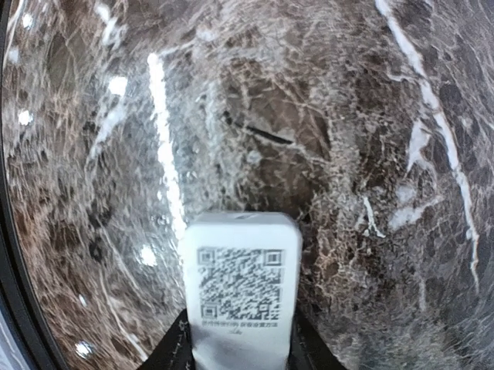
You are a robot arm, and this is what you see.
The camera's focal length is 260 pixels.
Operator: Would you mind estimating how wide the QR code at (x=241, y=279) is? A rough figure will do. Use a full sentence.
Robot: The width of the QR code at (x=241, y=279) is 2 cm.
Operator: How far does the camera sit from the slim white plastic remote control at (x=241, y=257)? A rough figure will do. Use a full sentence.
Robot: The depth of the slim white plastic remote control at (x=241, y=257) is 7 cm.
